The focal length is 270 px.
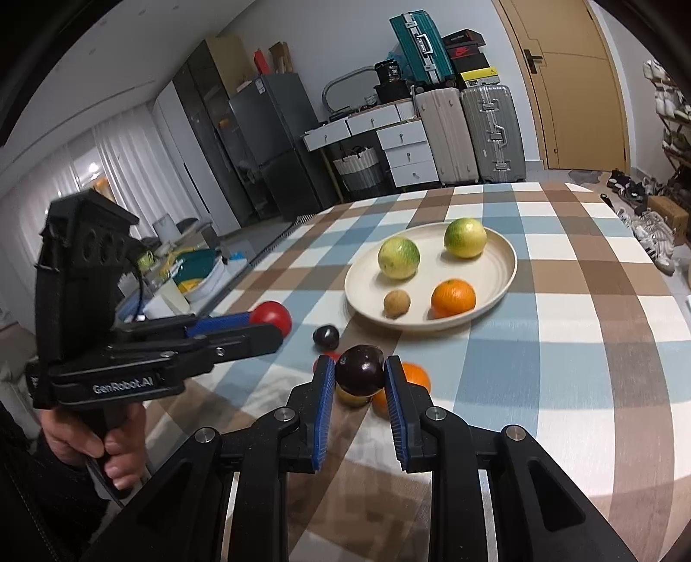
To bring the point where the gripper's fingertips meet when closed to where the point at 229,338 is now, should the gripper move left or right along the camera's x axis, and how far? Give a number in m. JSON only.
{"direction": "left", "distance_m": 0.075}

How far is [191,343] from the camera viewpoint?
111 mm

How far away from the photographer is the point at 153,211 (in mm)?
2604

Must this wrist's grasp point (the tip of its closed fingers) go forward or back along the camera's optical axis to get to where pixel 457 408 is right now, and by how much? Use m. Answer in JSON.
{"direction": "forward", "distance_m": 0.044}

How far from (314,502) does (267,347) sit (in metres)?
0.118

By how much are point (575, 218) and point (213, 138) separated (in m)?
3.283

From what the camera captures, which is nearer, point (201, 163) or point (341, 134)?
point (341, 134)

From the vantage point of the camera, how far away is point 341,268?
1.315 ft

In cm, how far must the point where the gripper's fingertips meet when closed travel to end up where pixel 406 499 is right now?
9.6

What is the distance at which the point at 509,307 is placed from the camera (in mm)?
228

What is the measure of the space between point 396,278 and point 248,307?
0.819ft

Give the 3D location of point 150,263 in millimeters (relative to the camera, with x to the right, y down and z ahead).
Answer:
(-1265, -220, 1239)

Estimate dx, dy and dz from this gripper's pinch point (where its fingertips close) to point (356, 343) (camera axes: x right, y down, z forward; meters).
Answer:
(-0.003, 0.007, 0.136)

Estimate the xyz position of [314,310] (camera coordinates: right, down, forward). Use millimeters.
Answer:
(-56, 13, 336)

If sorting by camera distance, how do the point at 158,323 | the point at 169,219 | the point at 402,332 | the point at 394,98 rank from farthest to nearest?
the point at 394,98, the point at 169,219, the point at 402,332, the point at 158,323

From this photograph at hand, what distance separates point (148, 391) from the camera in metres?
0.082

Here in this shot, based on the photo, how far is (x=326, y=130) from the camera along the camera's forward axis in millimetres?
1772

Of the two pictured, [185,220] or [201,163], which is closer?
[185,220]

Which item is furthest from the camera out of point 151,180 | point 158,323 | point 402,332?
point 151,180

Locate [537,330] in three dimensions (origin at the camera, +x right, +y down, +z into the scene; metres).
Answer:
(0.158, 0.027, 0.196)

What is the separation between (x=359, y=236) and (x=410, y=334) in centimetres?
27.6

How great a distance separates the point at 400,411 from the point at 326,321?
235 millimetres

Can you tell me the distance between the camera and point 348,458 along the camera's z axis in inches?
6.71

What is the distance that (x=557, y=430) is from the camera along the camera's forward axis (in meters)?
0.126

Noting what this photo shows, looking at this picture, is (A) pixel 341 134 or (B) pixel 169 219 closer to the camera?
(B) pixel 169 219

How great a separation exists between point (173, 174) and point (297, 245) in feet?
12.092

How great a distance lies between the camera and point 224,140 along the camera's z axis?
2265 millimetres
